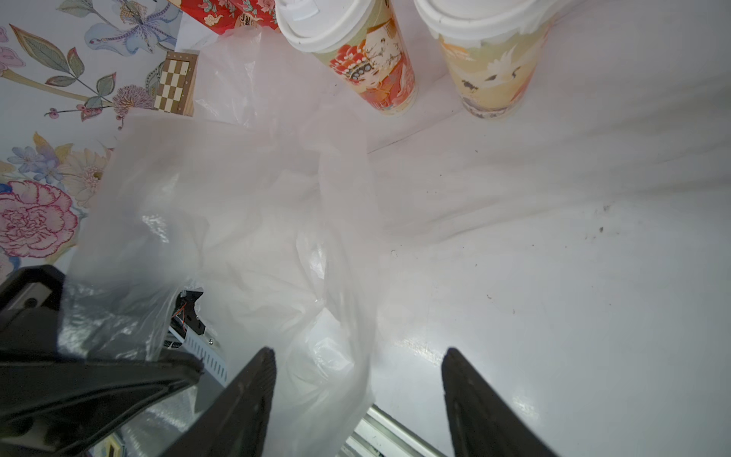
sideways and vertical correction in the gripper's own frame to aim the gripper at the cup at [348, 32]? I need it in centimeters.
Shift 0.8 centimeters to the left and 11.8 centimeters up.
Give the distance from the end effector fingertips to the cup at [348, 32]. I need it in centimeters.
I estimate 19.6 centimeters.
